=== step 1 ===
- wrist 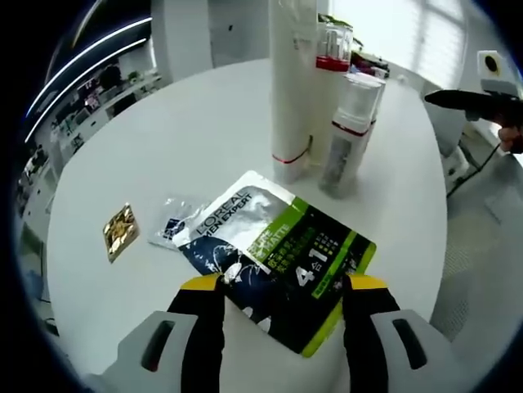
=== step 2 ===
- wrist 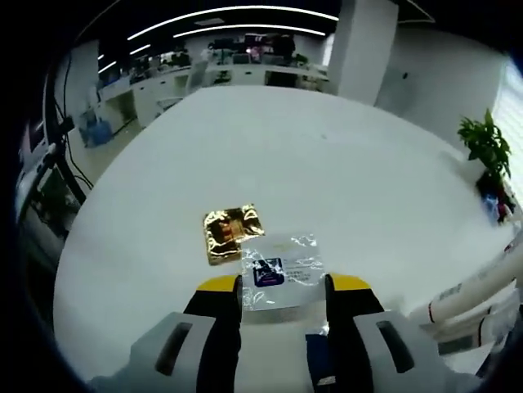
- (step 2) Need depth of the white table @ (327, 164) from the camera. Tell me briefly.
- Estimated at 0.29 metres.
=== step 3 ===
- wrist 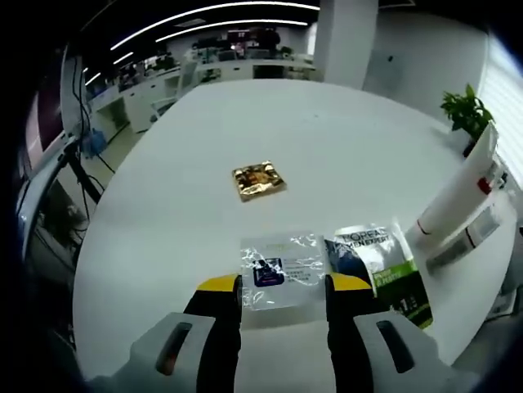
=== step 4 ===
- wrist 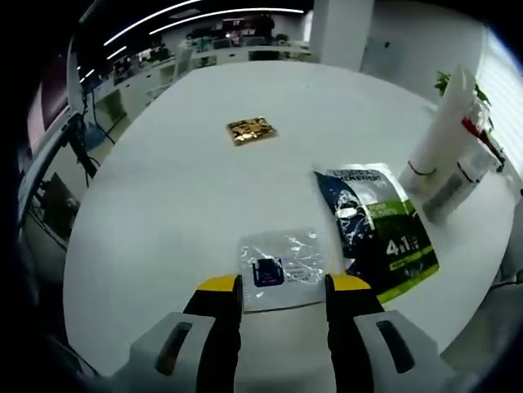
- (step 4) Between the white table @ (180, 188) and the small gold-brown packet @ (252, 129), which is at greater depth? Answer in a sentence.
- The small gold-brown packet, it's more distant.
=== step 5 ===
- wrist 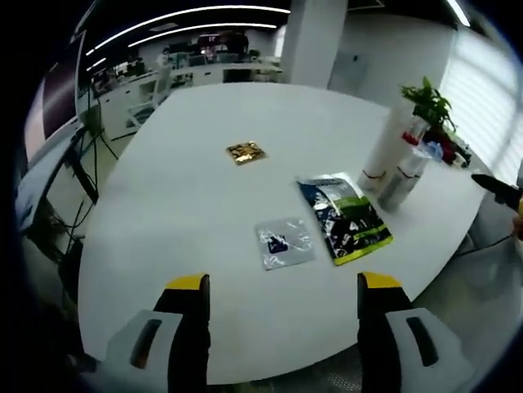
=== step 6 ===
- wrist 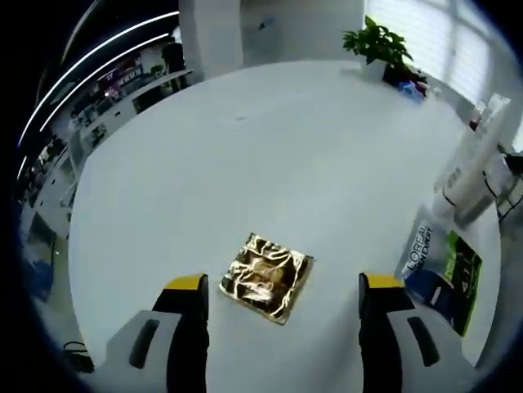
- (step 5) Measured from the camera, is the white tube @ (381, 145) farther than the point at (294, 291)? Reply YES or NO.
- YES.
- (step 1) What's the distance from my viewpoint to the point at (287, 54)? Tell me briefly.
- Estimated at 0.08 metres.
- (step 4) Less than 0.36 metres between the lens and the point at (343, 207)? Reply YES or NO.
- YES.
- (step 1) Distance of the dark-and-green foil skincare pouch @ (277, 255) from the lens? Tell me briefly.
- Close to 0.14 metres.
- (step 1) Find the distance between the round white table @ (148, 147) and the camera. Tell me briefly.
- Close to 0.25 metres.
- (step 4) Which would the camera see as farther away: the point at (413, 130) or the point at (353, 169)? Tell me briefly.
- The point at (413, 130), by depth.
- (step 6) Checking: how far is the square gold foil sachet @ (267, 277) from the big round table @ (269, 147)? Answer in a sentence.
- They're about 0.18 metres apart.
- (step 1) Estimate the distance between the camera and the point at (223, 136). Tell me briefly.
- Maybe 0.25 metres.
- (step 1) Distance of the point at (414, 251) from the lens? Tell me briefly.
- 0.14 metres.
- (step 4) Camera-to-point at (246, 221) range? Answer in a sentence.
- It's about 0.15 metres away.
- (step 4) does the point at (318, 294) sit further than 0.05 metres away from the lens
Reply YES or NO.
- YES.
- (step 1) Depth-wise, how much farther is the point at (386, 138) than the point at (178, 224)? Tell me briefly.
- Around 0.11 metres deeper.
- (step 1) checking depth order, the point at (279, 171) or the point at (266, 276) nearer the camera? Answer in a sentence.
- The point at (266, 276) is nearer the lens.
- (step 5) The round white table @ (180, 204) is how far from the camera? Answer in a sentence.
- The round white table @ (180, 204) sits about 0.23 metres away.
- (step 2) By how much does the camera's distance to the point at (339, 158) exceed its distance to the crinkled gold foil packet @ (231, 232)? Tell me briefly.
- 0.13 metres, approximately.
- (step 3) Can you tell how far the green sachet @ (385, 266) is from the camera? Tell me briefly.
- About 0.16 metres from the camera.
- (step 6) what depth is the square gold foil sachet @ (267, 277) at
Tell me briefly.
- 0.14 metres or so.
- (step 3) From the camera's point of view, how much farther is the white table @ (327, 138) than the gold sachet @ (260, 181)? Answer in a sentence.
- The white table @ (327, 138) is 0.09 metres farther back.
